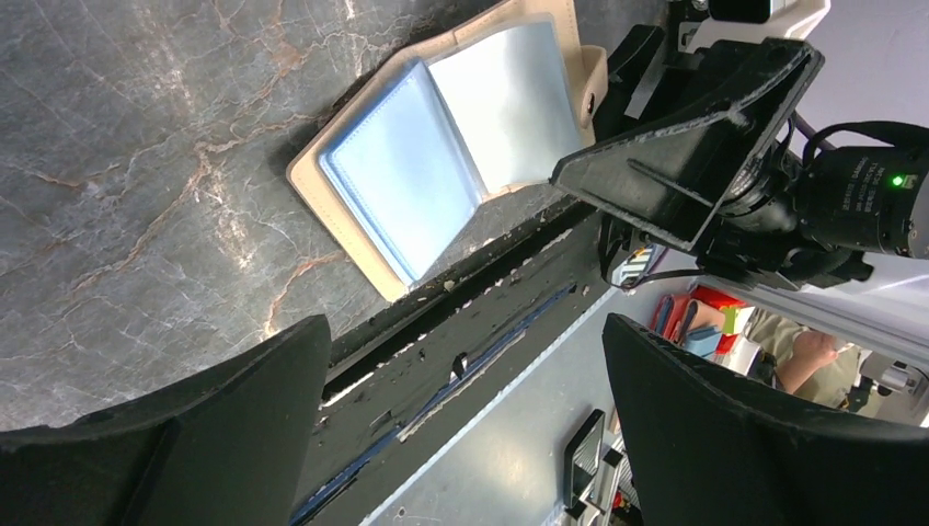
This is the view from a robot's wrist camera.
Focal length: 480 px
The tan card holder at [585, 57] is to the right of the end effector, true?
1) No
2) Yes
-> 2
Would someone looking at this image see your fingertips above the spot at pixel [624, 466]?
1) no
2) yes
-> 2
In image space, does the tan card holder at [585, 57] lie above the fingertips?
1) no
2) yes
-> 2
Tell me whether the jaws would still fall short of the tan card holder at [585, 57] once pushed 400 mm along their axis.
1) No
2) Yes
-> 1
